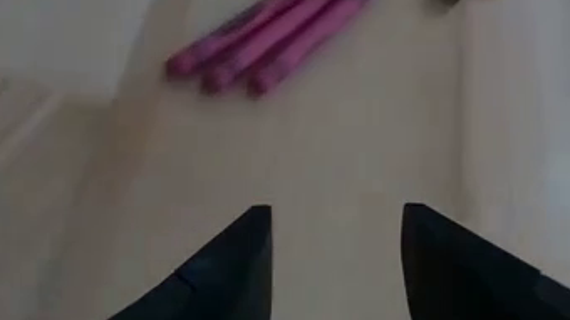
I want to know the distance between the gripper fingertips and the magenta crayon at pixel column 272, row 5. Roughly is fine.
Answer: About 13 centimeters.
